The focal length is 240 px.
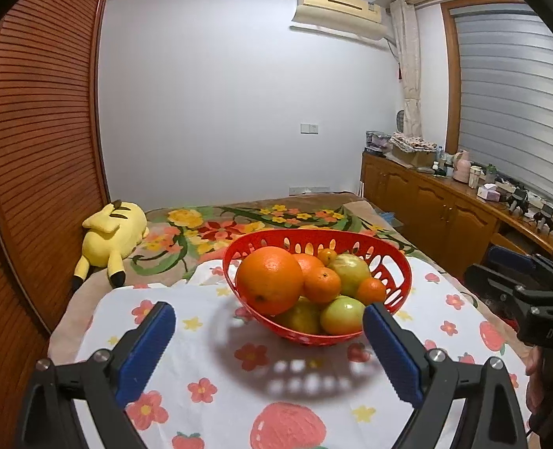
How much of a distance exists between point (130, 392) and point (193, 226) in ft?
4.00

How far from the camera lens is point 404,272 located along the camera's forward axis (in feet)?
0.94

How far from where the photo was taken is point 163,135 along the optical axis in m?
1.80

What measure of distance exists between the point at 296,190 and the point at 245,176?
0.52m

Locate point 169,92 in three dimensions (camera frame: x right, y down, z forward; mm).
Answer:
(-874, -1115, 1646)

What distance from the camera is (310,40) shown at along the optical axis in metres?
1.69

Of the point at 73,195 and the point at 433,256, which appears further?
the point at 433,256

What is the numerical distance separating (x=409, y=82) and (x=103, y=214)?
2459 mm

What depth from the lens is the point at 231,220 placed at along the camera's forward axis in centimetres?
128.6

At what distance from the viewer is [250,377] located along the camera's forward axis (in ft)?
0.80

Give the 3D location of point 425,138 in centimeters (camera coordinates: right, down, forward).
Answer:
(139.3, -81.7, 183.7)

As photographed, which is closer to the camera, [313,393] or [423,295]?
[313,393]

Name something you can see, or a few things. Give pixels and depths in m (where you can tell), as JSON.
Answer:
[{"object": "wooden sideboard", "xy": [449, 207], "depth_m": 1.297}, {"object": "yellow plush toy", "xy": [113, 235], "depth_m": 0.780}, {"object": "slatted wooden wardrobe", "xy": [36, 153]}, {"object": "red perforated basket", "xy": [399, 277]}]

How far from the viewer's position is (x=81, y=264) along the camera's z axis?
0.69 metres

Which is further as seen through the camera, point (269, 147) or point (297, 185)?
point (297, 185)

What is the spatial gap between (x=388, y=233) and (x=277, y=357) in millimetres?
1102

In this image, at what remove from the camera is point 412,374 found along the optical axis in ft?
0.20

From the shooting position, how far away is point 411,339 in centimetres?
7.7
